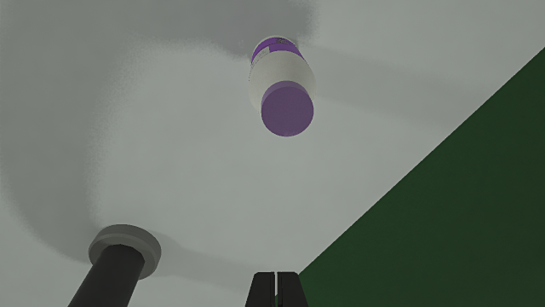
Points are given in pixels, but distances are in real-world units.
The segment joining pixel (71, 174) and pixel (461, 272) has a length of 209.5 cm.
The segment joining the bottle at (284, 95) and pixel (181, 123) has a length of 19.6 cm.
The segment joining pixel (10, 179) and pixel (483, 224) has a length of 194.5 cm.
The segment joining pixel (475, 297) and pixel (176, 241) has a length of 220.7 cm.
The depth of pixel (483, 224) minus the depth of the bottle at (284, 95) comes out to 143.6 cm.
